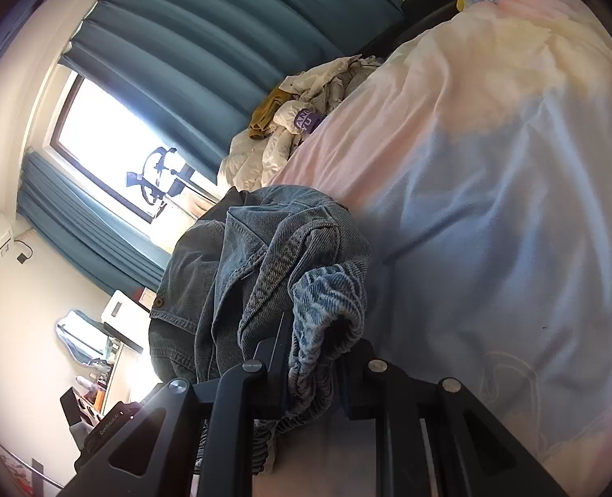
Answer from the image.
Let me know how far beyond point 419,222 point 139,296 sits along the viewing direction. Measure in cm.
about 143.3 cm
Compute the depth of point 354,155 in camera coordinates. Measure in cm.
about 28.9 cm
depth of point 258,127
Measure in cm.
about 94.8 cm
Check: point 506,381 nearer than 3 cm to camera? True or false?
false
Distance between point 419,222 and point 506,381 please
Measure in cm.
about 11.9 cm
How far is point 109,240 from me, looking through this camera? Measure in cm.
about 138.2 cm
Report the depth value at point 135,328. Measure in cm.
about 108.7 cm
